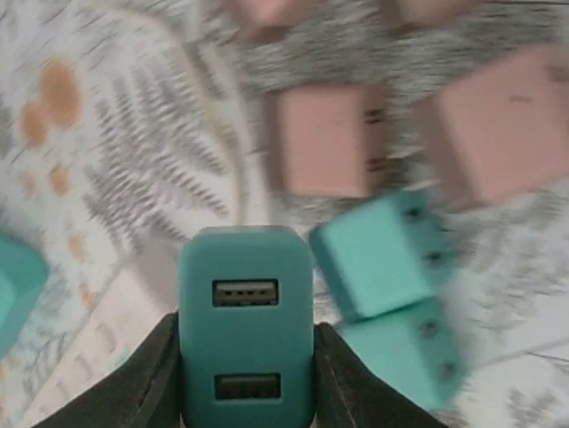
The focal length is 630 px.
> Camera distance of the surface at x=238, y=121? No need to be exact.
Depth: 29 cm.
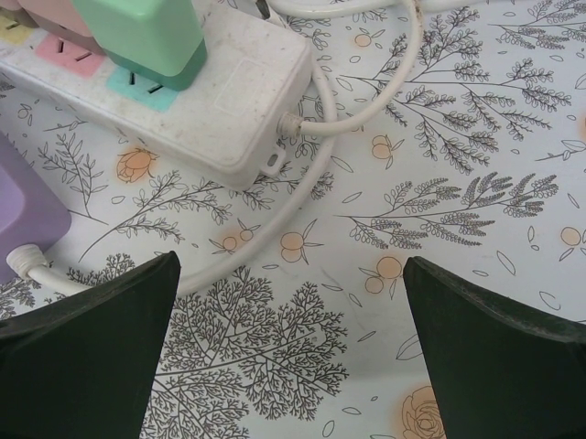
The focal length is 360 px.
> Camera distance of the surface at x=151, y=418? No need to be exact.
Depth: 16 cm.
